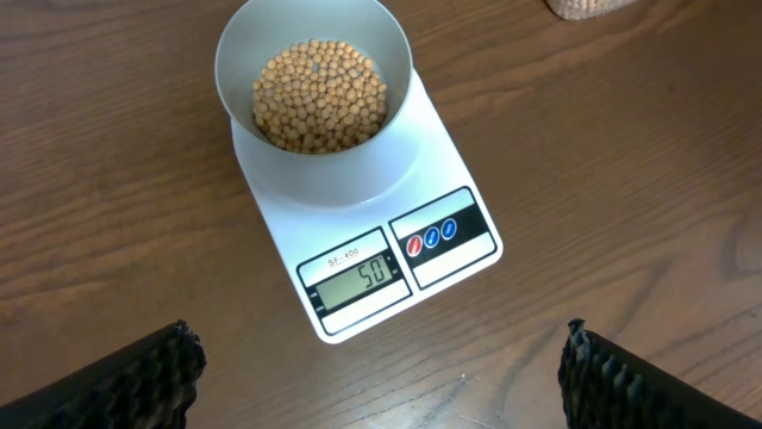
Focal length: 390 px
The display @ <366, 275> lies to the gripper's left.
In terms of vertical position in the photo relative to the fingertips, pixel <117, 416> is further down.
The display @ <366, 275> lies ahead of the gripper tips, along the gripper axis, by 0.160 meters.
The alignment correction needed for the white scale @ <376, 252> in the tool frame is 0.005 meters left and 0.075 meters down.
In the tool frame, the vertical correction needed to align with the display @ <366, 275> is 0.090 meters down.
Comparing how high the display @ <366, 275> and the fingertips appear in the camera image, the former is higher.
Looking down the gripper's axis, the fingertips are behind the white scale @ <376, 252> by 0.170 meters.
